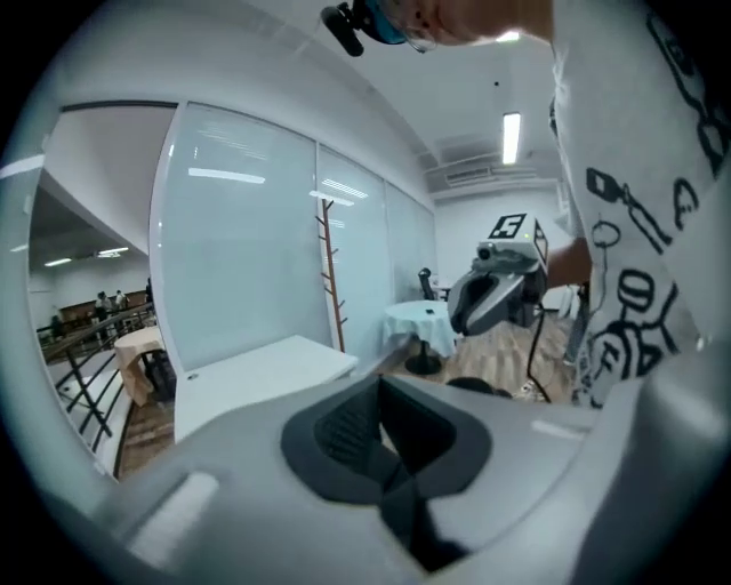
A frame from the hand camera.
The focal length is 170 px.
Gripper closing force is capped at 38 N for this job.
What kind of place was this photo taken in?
It was taken in an indoor room with white walls, frosted glass panels and a wood-look floor.
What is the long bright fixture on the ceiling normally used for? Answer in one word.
Lighting
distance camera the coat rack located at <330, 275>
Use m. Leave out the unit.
1.17
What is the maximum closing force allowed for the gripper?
The gripper's closing force is limited to 38 N.
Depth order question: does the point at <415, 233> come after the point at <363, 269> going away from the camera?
yep
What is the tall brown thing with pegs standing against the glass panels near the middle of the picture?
It is a coat rack.
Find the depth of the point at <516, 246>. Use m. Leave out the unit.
0.19
